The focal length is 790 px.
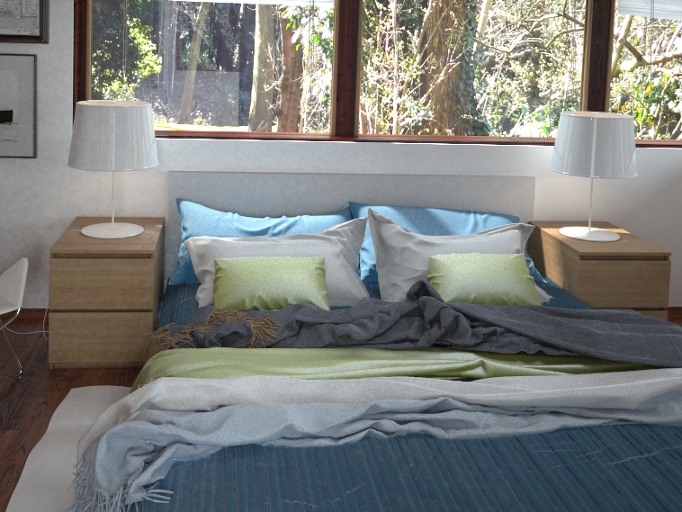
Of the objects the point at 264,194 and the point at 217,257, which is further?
the point at 264,194

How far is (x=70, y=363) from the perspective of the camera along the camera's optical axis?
134 inches

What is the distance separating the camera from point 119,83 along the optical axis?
3835 millimetres

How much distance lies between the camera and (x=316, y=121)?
4037 millimetres

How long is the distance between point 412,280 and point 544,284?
76cm

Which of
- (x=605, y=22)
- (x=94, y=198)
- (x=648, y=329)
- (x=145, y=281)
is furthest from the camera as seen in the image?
(x=605, y=22)

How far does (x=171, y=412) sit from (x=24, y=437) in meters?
0.87

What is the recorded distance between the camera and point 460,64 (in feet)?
13.3

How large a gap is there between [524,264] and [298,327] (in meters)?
1.17

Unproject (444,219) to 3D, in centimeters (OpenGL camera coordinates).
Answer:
(51, 18, -392)

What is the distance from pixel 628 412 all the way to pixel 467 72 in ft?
6.92

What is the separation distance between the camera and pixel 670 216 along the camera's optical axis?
14.1 ft

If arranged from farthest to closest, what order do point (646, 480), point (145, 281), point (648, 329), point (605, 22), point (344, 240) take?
point (605, 22) → point (344, 240) → point (145, 281) → point (648, 329) → point (646, 480)

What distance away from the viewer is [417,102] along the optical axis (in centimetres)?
409

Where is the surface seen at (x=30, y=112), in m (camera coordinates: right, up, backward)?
(-1.49, 0.67, -3.65)

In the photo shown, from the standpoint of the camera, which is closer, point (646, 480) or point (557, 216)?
point (646, 480)

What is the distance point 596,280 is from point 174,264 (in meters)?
1.99

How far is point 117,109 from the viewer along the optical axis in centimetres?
328

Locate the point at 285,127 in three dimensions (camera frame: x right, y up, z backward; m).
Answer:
(-0.29, 0.66, -4.02)

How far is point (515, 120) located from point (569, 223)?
1.97 ft

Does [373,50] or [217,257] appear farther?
[373,50]

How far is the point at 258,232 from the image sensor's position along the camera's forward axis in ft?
12.0

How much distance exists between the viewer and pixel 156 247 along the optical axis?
11.2 feet
